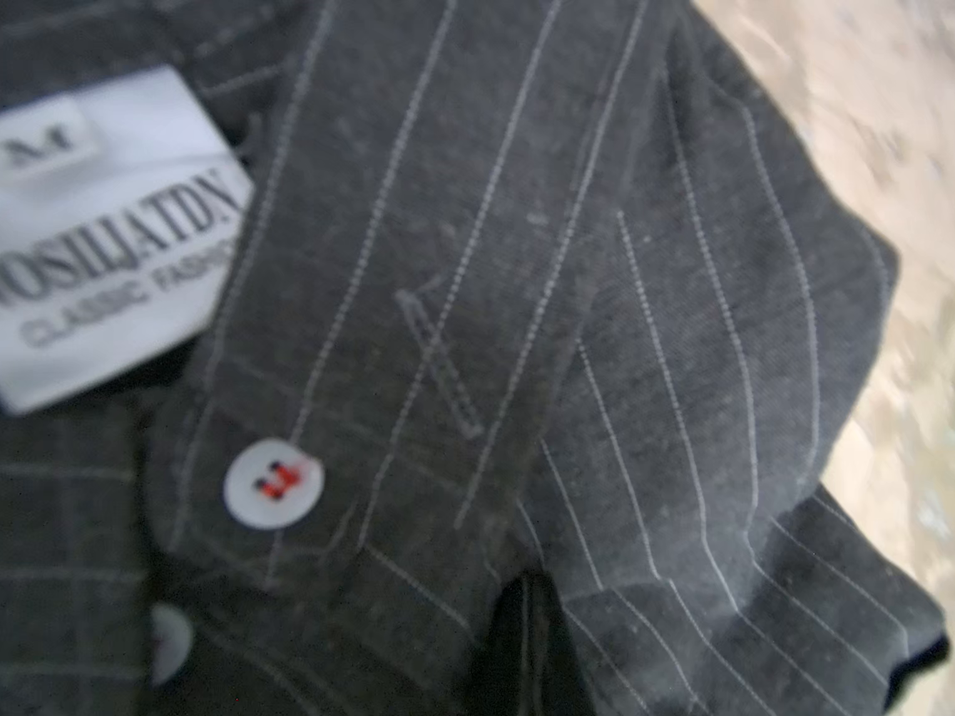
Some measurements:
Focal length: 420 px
If I want the jaws centered on the dark charcoal pinstriped cloth shirt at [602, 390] vertically in the wrist view, how far up or down do I go?
1. 4.2 centimeters up 2. 4.2 centimeters down
1

fingertips to the dark charcoal pinstriped cloth shirt, forward component along the gripper's axis only?
1. 0.8 centimeters 2. 4.0 centimeters 3. 1.8 centimeters
3

Gripper needs to go left or right to reach the white woven neck label?
1. left 2. right
1

How far is the white woven neck label from me, looking through this camera?
1. 13.9 centimeters 2. 2.9 centimeters 3. 6.4 centimeters 4. 1.3 centimeters
3

Check: the dark charcoal pinstriped cloth shirt lies to the left of the end effector?
1. No 2. Yes
1

